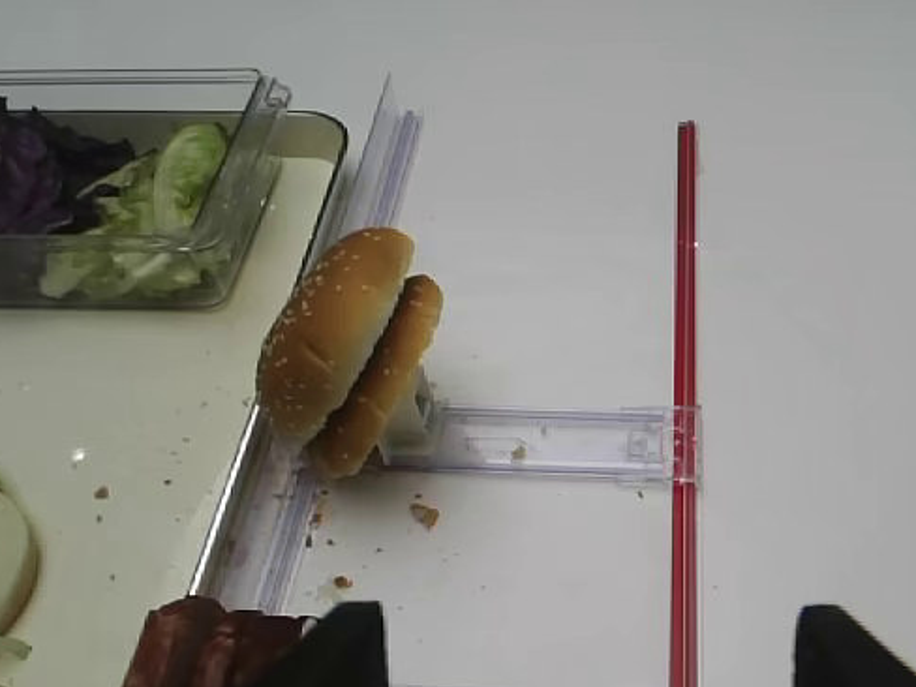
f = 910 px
1. Estimate the camera's range to the sesame bun located at 321,338. Tell me briefly.
Approximately 32.0 centimeters.
2. i wonder if the sesame bun located at 321,338 is wider than 1 centimeter
Yes or no?
Yes.
3. what length is the sesame bun located at 321,338
Tell me briefly.
About 8.5 centimeters, I think.
